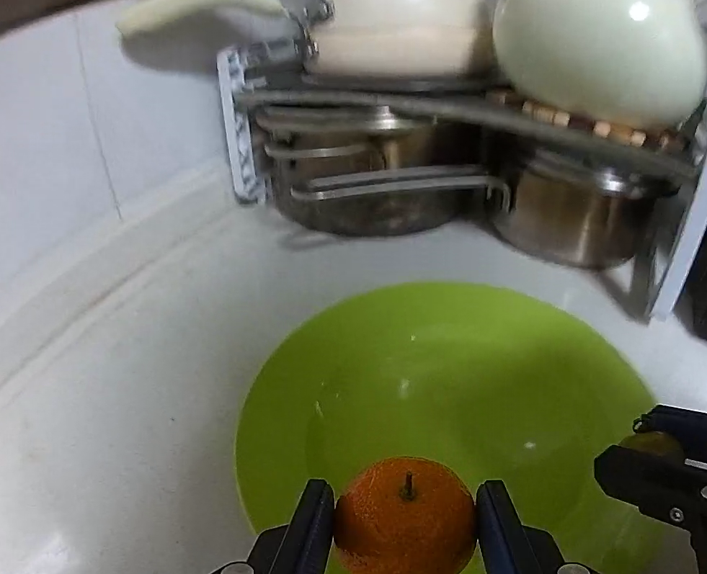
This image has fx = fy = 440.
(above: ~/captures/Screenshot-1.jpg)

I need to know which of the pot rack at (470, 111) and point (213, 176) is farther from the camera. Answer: point (213, 176)
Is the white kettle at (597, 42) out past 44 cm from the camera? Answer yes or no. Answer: No
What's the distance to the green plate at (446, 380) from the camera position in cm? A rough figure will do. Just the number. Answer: 24
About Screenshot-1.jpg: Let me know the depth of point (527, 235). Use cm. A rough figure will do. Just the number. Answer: 34
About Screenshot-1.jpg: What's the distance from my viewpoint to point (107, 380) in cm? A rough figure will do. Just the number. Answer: 27
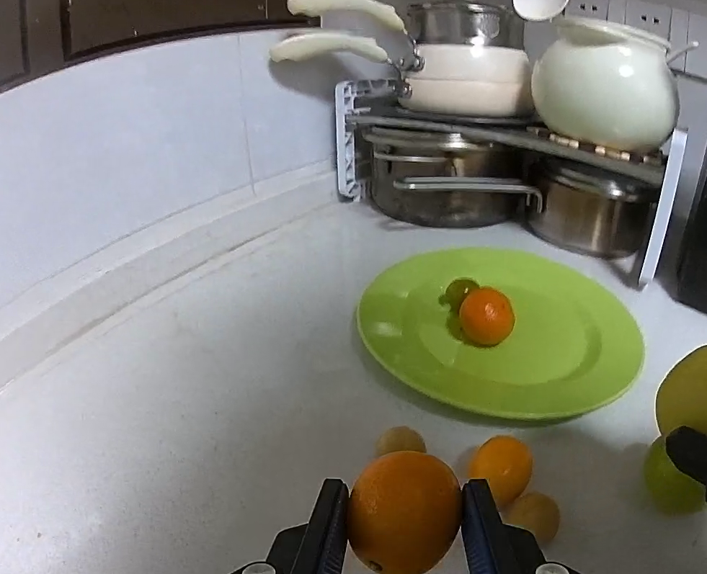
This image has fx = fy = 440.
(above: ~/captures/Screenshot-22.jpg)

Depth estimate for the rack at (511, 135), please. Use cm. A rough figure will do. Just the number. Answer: 41
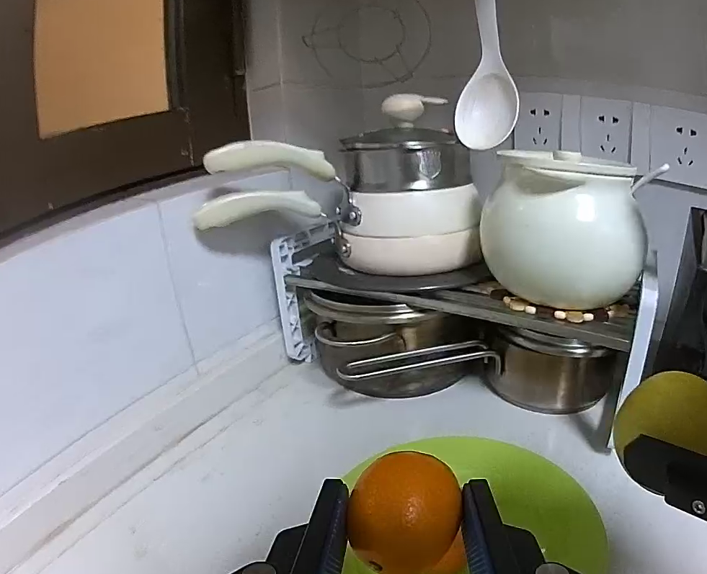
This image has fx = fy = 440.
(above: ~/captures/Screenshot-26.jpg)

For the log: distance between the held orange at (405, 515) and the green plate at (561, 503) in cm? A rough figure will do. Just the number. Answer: 27
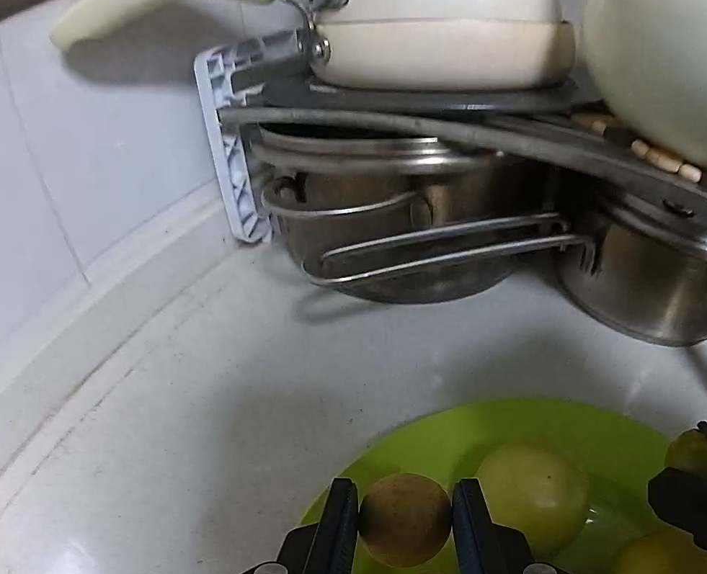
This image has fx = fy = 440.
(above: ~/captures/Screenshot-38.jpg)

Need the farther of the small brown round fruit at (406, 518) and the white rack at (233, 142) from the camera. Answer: white rack
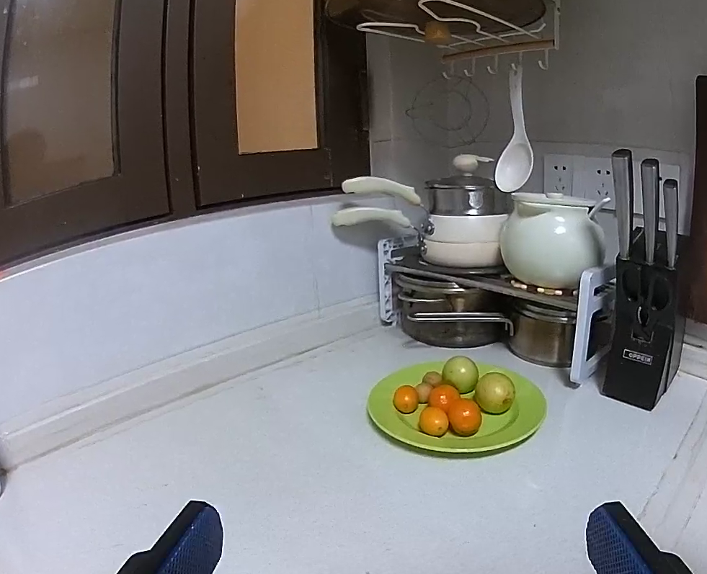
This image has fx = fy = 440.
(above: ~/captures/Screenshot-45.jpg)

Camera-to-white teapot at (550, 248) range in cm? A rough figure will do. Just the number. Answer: 55
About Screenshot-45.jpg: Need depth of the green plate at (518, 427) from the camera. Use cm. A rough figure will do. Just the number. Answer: 46
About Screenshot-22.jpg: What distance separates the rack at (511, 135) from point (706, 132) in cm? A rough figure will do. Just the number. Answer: 30
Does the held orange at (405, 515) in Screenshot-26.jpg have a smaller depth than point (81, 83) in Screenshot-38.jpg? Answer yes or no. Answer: Yes
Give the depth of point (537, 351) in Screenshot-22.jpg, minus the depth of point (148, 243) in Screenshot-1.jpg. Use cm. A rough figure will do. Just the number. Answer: -8
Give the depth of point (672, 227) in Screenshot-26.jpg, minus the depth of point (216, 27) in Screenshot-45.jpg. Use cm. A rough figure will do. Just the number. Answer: -21
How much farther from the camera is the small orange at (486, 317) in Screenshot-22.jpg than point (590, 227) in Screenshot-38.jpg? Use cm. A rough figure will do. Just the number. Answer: 6
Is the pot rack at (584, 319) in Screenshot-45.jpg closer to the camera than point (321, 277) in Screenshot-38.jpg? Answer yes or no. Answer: No
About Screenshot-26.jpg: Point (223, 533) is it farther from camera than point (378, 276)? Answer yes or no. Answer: No
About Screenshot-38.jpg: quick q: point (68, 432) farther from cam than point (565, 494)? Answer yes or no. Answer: Yes
